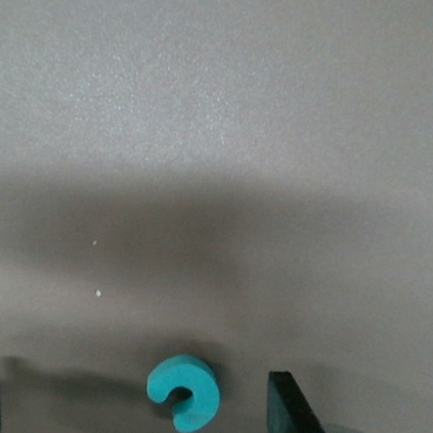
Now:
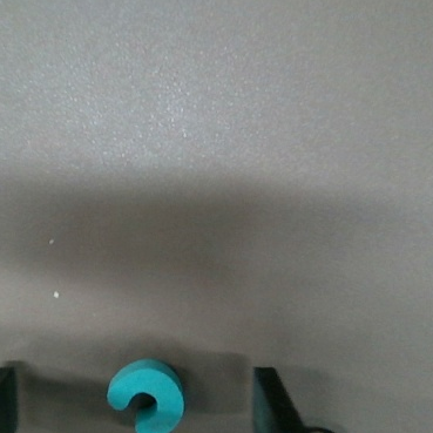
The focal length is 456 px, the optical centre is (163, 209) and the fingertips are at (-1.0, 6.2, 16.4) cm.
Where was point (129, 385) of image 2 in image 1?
[167, 379]
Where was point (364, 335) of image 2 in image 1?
[382, 332]
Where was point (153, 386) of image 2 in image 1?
[190, 380]
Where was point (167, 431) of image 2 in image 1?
[203, 422]
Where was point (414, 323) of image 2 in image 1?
[432, 322]
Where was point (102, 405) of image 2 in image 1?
[141, 398]
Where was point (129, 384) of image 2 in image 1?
[167, 378]
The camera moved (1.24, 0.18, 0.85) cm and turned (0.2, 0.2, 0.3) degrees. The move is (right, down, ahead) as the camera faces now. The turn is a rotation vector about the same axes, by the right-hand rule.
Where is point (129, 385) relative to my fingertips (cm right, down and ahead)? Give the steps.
Match in image 1: (167, 379)
Lens distortion: small
Without the rotation = (167, 379) rotated by (-0.2, -0.2, -0.3) degrees = (166, 381)
Disparity in x = 166 - 129 = 37 px
Pixels from centre = 166 - 163 = 3 px
Depth = (focal length · move right - pixels from centre · move ahead) / disparity = (456 · 1.24 - 3 · 0.85) / 37 = (565.44 - 2.55) / 37 = 562.89 / 37 = 15.2 cm
Right of the camera = (x - centre x) · depth / focal length = (129 - 163) · 15.2 / 456 = -1.1 cm
Down from the camera = (y - centre y) · depth / focal length = (385 - 209) · 15.2 / 456 = 5.9 cm
From the fingertips = (right, down, depth) - fingertips = (-1.1, 5.9, 15.2) - (-1.0, 6.2, 16.4) = (-0.1, -0.3, -1.2) cm
Between the fingers? yes
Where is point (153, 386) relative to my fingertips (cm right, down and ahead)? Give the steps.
Match in image 1: (190, 380)
Lens distortion: small
Without the rotation = (190, 380) rotated by (-0.2, -0.2, -0.3) degrees = (189, 382)
Disparity in x = 189 - 153 = 36 px
Pixels from centre = 189 - 163 = 26 px
Depth = (focal length · move right - pixels from centre · move ahead) / disparity = (456 · 1.24 - 26 · 0.85) / 36 = (565.44 - 22.1) / 36 = 543.34 / 36 = 15.1 cm
Right of the camera = (x - centre x) · depth / focal length = (153 - 163) · 15.1 / 456 = -0.3 cm
Down from the camera = (y - centre y) · depth / focal length = (386 - 209) · 15.1 / 456 = 5.9 cm
From the fingertips = (right, down, depth) - fingertips = (-0.3, 5.9, 15.1) - (-1.0, 6.2, 16.4) = (0.7, -0.3, -1.3) cm
Between the fingers? yes
